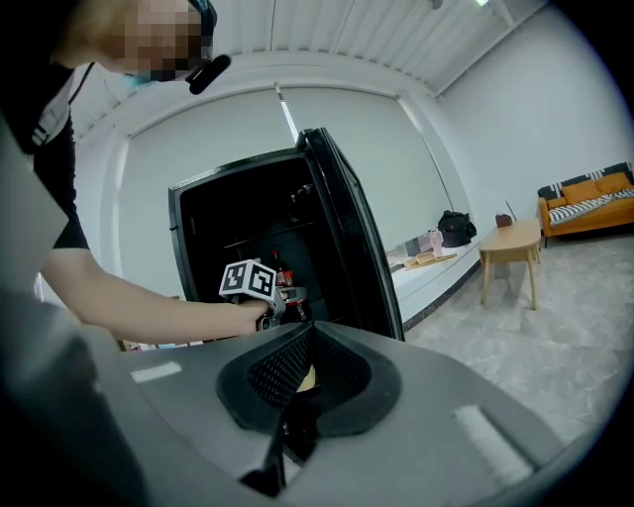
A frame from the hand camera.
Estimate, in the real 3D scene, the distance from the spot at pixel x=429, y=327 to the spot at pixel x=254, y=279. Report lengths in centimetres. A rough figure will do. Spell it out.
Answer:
One hundred twenty-six centimetres
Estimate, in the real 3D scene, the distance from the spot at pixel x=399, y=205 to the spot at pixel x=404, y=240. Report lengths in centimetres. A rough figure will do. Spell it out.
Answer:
Thirty-two centimetres
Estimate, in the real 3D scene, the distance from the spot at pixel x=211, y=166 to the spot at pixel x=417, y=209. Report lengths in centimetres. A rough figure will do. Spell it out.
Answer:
One hundred eighty-eight centimetres
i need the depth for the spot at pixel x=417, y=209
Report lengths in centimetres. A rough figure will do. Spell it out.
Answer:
One hundred thirty centimetres
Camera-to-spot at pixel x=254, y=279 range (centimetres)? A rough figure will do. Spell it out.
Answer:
Twenty-five centimetres
